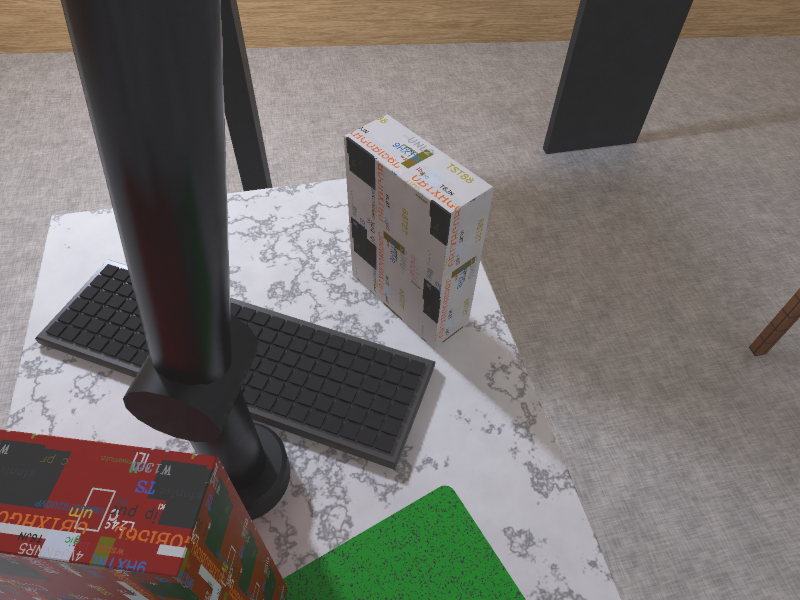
### camera to the box near (415,227) longer than camera to point (686,521)? Return a boolean.
false

### Which of these is closer to the viewer: the keyboard near (285,373) or point (244,594)?
point (244,594)

### closer to camera: point (373,193) or point (281,106)?
point (373,193)

### Quick one: depth of point (175,243)? Give it in meters. Just the number.
0.274

### Give an estimate of the distance between the box near (415,227) and the keyboard near (285,373). Give it in meters. Just the number.
0.215

### For the log: distance between point (281,106) and point (373,193)? Give it in meters. Just the number.
1.909

### How far does the camera sit from point (307,323)? Give it in meters. Just the number.
0.679

